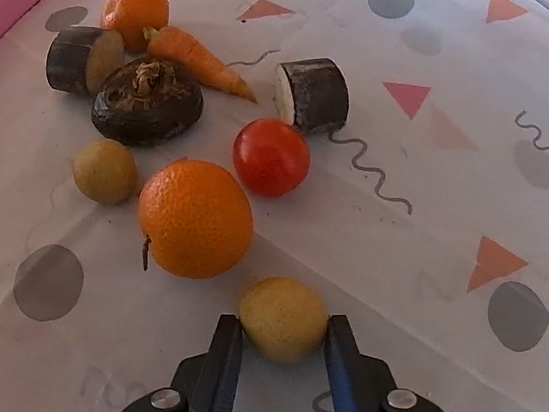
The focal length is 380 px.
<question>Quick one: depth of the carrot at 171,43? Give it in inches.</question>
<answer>6 in</answer>
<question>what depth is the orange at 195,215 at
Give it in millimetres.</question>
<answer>111 mm</answer>
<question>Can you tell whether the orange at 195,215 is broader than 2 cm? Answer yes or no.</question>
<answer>Yes</answer>
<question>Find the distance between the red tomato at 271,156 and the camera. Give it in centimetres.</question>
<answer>14 cm</answer>
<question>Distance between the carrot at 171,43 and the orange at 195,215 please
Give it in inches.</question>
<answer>4 in</answer>
